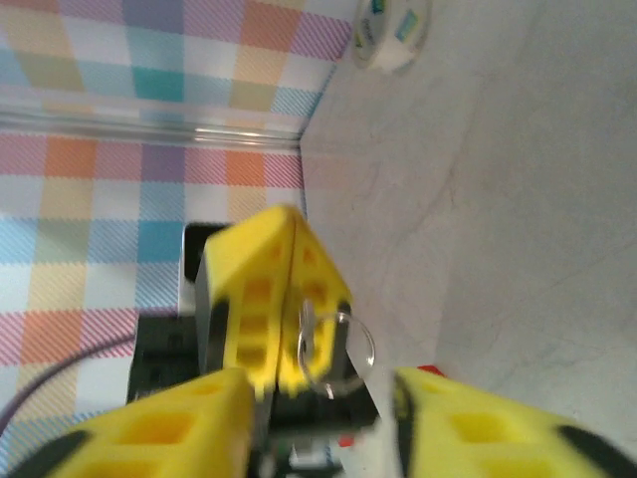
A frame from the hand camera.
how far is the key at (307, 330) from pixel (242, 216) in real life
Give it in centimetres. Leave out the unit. 73
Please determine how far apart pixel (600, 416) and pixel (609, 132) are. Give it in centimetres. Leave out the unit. 18
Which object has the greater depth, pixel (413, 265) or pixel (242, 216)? pixel (242, 216)
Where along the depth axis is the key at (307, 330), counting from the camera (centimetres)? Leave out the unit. 14
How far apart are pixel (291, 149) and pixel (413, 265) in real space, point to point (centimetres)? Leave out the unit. 58
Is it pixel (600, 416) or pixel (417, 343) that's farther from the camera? pixel (417, 343)
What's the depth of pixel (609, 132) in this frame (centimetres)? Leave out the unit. 24
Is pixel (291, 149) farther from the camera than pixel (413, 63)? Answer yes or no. yes
